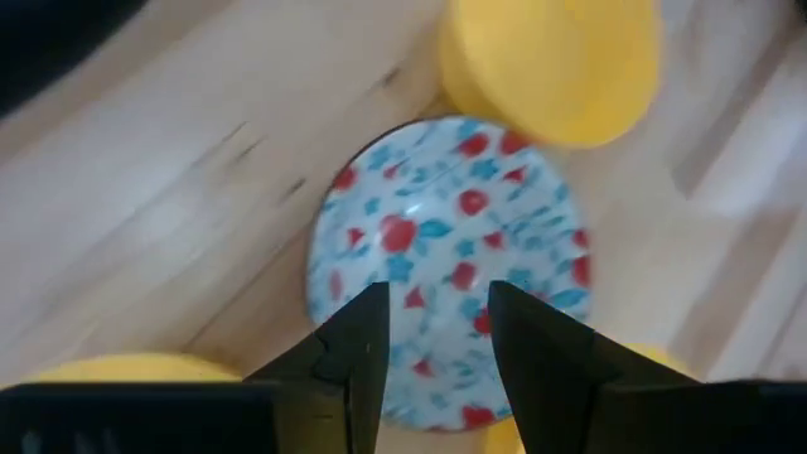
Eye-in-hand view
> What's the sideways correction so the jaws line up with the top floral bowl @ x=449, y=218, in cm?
right 1.0 cm
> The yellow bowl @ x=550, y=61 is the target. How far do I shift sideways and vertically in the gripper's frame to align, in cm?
right 6.6 cm and up 6.6 cm
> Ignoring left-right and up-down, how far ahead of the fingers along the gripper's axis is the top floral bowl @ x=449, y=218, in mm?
90 mm
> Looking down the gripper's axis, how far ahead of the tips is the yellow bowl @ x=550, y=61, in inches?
5.4 in
